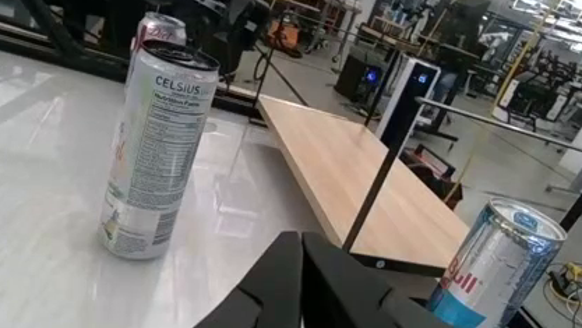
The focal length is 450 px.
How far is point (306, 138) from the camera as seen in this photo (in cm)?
58.2

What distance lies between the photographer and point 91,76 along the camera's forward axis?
0.63m

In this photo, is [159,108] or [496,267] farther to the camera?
[496,267]

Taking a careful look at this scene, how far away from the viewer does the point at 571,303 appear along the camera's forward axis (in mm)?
2793

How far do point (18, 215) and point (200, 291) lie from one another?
14.5 cm

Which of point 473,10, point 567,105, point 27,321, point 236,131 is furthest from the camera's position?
point 567,105

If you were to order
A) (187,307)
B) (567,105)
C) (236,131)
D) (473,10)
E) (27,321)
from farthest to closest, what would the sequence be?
(567,105), (473,10), (236,131), (187,307), (27,321)

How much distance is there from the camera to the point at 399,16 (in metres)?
4.49

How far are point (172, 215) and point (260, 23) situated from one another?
315 mm

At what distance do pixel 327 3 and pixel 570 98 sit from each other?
2591mm

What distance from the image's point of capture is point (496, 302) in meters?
0.33

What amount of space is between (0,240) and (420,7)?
4.61 metres

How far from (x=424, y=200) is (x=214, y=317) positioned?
0.51 meters

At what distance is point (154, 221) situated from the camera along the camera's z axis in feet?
1.06

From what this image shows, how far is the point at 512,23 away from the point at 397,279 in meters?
4.64

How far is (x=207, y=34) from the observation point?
544mm

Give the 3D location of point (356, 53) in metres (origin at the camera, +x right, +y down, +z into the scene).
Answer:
(0.636, -1.086, 4.582)

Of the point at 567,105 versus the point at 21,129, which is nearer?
the point at 21,129

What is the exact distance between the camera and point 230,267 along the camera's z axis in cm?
36.8

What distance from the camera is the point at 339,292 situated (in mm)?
75

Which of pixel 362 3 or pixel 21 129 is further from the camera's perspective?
pixel 362 3

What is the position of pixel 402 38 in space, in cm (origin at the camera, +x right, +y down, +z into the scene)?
(106.1, -120.5, 448.5)

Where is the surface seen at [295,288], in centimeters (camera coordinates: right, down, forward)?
(0.1, 2.1, 7.5)
